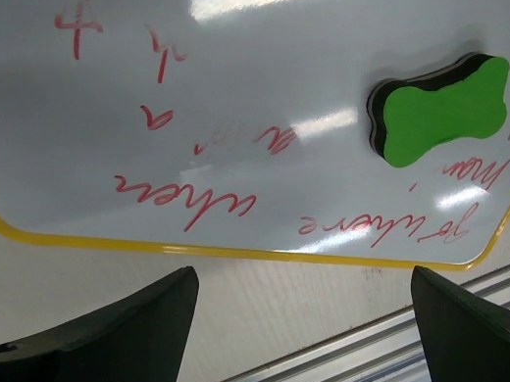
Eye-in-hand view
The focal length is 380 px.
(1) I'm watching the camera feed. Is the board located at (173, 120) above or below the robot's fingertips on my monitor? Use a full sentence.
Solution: The board located at (173, 120) appears above the robot's fingertips in the shot.
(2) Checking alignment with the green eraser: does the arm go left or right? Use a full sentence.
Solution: With the gripper as reference, the green eraser sits to the right.
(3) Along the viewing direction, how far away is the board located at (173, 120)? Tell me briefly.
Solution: The camera is separated from the board by 6.4in.
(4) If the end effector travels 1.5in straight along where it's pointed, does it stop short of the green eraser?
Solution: Yep
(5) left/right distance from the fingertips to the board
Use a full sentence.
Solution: The arm's lateral step to align the jaws with the board is 2.1in to the left.
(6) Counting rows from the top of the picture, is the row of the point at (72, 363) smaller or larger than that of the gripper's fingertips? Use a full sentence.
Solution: The row number is larger for the point at (72, 363).
